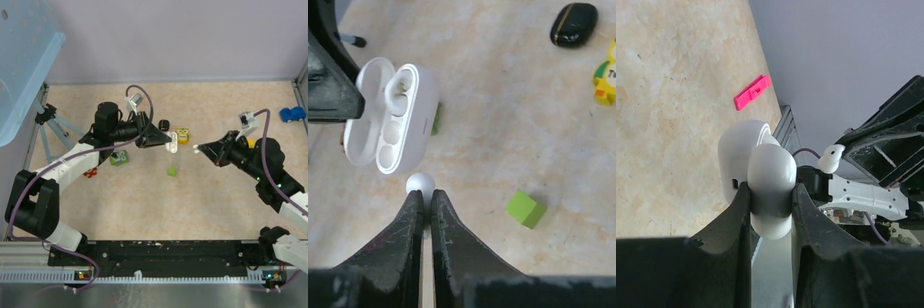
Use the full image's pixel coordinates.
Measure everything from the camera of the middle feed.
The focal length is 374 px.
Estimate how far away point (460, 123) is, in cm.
47.5
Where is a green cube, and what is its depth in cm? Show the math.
Location: (526, 208)
Edges: (510, 199), (538, 220)
Apparent size = √((538 − 510)² + (220 − 199)²) = 35 px
True size ≈ 3.3 cm
Depth = focal length × true size ÷ apparent size = 374 × 3.3 ÷ 35 = 35.3 cm
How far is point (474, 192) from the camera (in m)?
0.42
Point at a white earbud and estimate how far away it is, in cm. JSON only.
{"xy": [419, 183], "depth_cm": 15.0}
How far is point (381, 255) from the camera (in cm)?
8.3
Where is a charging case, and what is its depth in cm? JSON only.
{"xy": [389, 114], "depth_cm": 22.5}
